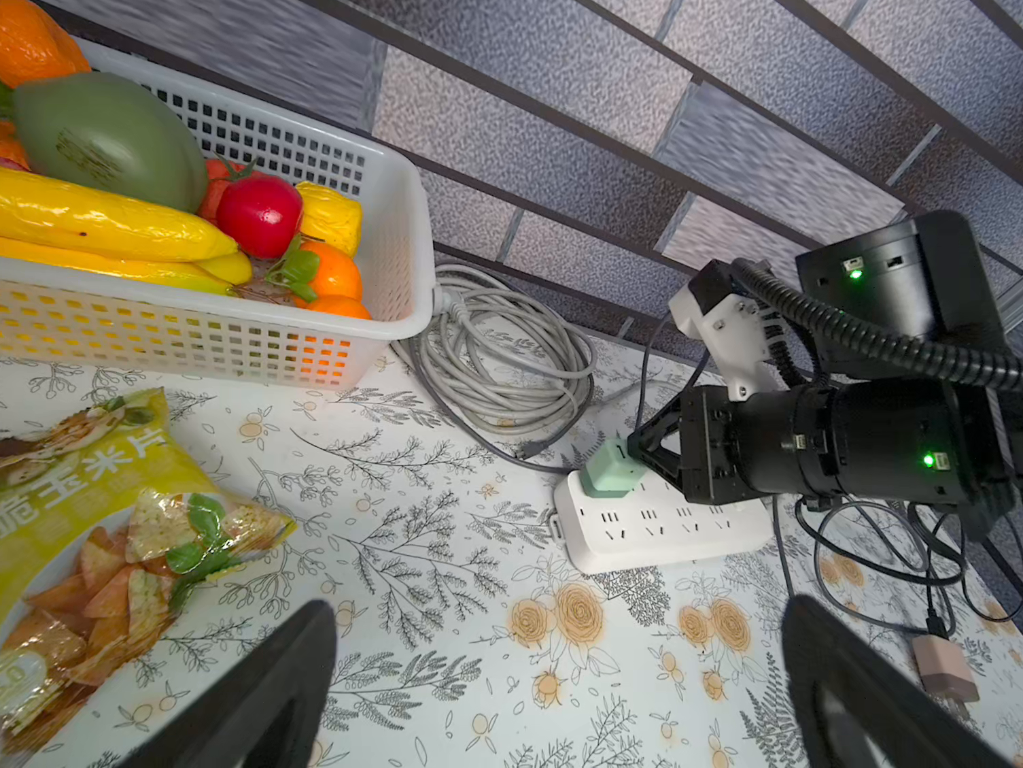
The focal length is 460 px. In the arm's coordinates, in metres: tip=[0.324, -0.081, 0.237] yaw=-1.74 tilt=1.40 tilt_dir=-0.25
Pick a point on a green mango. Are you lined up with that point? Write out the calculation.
Green mango: pixel (99, 134)
Going straight down, the gripper lands: below the picture
Error right in the picture ≈ -0.271 m
Error up in the picture ≈ 0.266 m
Picture right, in the arm's axes = (cos(yaw), sin(yaw)) = (cos(-1.74), sin(-1.74)) = (-0.168, -0.986)
Picture up, in the arm's axes = (-sin(yaw), cos(yaw)) = (0.986, -0.168)
Move = error right × picture right + error up × picture up = -0.271 × (-0.168, -0.986) + 0.266 × (0.986, -0.168) = (0.308, 0.223) m
New position = tip + move = (0.324, -0.081) + (0.308, 0.223) = (0.632, 0.142) m
Distance to move = √(0.308² + 0.223²) = 0.380 m
Lined up (within 0.02 m)? 0.380 ≥ 0.02, so no
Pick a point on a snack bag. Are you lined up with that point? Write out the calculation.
Snack bag: pixel (58, 537)
Going straight down, the gripper lands: below the picture
Error right in the picture ≈ -0.168 m
Error up in the picture ≈ 0.075 m
Picture right, in the arm's axes = (cos(yaw), sin(yaw)) = (cos(-1.74), sin(-1.74)) = (-0.168, -0.986)
Picture up, in the arm's axes = (-sin(yaw), cos(yaw)) = (0.986, -0.168)
Move = error right × picture right + error up × picture up = -0.168 × (-0.168, -0.986) + 0.075 × (0.986, -0.168) = (0.102, 0.153) m
New position = tip + move = (0.324, -0.081) + (0.102, 0.153) = (0.426, 0.072) m
Distance to move = √(0.102² + 0.153²) = 0.184 m
Lined up (within 0.02 m)? 0.184 ≥ 0.02, so no
